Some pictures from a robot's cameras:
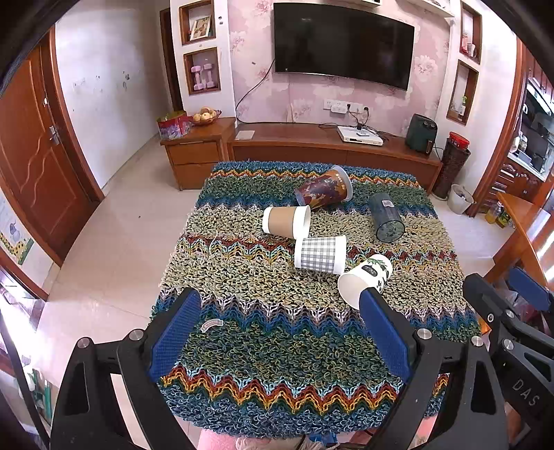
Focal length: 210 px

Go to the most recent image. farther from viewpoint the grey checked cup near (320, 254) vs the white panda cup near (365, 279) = The grey checked cup.
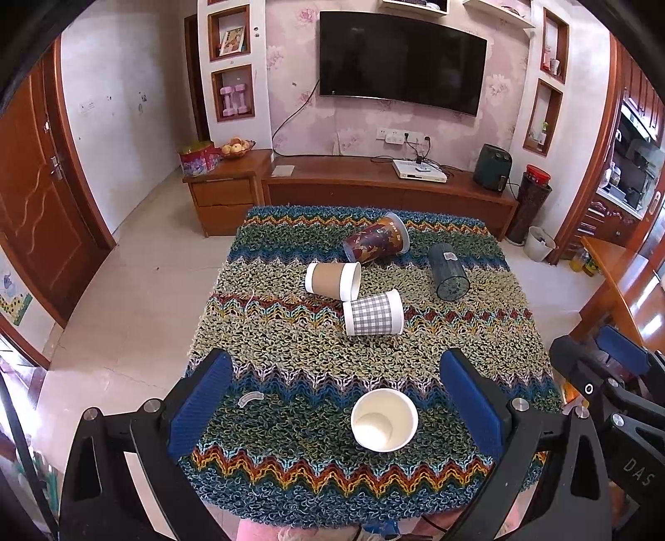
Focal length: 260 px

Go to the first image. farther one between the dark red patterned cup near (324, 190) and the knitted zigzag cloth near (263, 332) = The dark red patterned cup.
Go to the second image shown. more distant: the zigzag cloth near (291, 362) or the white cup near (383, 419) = The zigzag cloth.
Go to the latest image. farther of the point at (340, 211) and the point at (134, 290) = The point at (134, 290).
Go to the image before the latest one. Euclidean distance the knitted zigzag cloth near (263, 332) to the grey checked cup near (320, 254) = 156 millimetres.
